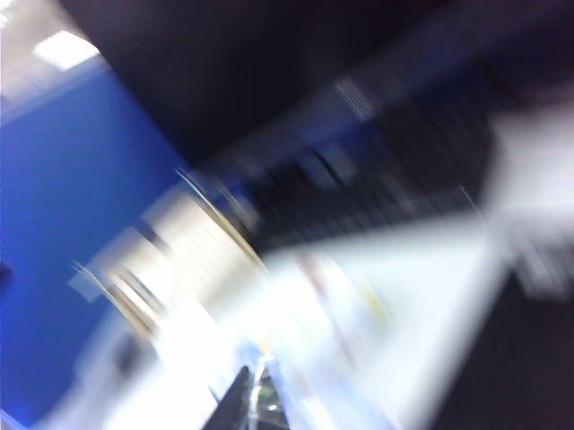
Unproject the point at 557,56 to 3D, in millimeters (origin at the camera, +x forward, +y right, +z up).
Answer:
(495, 322, 191)

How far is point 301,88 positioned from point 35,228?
0.524 meters

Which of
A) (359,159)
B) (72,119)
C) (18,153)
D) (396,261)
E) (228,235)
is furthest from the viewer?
(72,119)

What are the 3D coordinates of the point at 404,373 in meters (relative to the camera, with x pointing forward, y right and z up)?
(0.317, 0.086, -0.124)

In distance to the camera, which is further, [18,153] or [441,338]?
[18,153]

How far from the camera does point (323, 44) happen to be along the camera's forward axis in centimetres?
46.4

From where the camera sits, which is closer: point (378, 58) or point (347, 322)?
point (347, 322)

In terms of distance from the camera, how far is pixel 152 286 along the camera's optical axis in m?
0.595

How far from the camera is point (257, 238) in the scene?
24.62 inches

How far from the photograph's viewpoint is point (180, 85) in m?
0.566

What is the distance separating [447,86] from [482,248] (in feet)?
0.856

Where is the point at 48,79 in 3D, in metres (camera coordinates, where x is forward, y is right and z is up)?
(0.754, -0.448, 0.248)

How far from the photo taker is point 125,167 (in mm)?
815

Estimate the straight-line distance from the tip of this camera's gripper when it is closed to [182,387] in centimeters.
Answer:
44.8

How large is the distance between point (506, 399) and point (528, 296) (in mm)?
81

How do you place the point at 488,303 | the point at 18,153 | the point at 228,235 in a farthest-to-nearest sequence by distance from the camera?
1. the point at 18,153
2. the point at 228,235
3. the point at 488,303

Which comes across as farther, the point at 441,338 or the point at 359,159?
the point at 359,159

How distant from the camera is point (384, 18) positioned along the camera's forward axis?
425 mm

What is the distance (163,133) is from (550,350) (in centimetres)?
56.5

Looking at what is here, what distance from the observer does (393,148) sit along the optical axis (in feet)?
1.706

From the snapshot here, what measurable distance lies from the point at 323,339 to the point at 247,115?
0.334m

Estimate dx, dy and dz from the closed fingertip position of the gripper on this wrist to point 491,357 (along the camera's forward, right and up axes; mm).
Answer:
(185, 145, -62)

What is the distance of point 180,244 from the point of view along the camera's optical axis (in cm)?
61.2

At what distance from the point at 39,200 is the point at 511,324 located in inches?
28.97

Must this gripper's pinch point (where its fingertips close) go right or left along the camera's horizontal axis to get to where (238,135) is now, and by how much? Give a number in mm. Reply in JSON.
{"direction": "left", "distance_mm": 69}

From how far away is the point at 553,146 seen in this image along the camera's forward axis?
1.359 ft

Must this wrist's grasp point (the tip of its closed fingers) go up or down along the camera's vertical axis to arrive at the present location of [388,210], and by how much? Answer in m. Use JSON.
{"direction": "up", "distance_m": 0.041}
